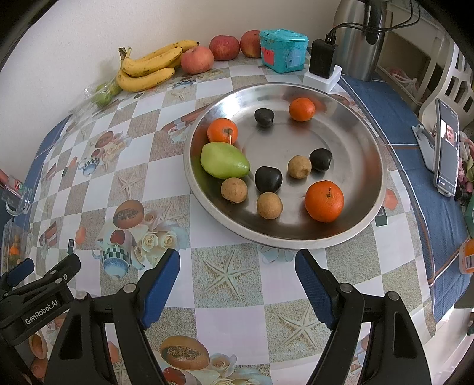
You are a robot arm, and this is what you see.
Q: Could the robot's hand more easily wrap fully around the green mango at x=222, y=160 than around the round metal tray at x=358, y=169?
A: yes
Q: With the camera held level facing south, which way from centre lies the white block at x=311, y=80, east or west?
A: west
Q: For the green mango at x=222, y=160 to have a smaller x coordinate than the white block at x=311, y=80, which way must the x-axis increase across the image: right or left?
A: right
